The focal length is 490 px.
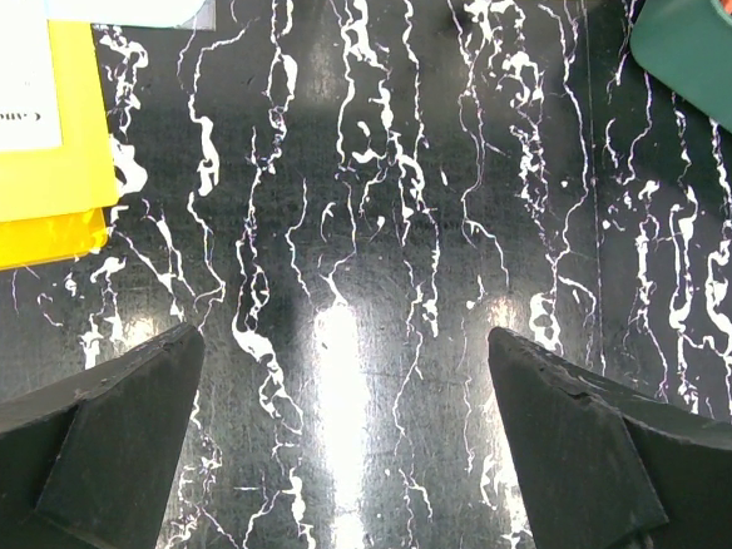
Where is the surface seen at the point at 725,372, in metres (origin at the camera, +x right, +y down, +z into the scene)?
(0.305, 0.084, 0.418)

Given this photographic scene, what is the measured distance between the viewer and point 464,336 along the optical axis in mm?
361

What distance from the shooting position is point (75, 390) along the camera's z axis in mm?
88

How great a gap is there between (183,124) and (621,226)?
0.343 metres

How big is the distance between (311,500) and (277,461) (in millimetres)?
36

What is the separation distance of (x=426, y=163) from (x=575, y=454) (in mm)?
290

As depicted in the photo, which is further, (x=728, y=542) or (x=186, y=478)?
(x=186, y=478)

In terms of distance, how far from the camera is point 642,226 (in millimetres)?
405

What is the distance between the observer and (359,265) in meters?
0.344

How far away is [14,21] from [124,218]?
13.4 cm

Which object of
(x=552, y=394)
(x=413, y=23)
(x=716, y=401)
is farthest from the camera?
(x=716, y=401)

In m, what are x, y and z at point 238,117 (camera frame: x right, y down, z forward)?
(-0.087, -0.107, 0.328)

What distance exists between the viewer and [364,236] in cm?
34.6

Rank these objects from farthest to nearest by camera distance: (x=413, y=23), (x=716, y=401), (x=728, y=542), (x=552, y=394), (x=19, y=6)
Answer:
(x=716, y=401) > (x=413, y=23) > (x=19, y=6) > (x=552, y=394) > (x=728, y=542)

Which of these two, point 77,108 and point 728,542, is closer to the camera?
point 728,542

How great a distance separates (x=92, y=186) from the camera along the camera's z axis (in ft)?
0.986

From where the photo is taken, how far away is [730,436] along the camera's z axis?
7.0 centimetres

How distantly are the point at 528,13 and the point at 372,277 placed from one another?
0.816 ft

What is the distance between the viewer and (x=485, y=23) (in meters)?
0.379

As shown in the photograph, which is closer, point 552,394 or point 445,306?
point 552,394

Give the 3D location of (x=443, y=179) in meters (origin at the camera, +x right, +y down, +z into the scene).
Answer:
(0.057, -0.070, 0.363)

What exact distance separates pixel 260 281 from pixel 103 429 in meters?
0.242

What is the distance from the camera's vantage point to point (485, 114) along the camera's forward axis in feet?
1.229
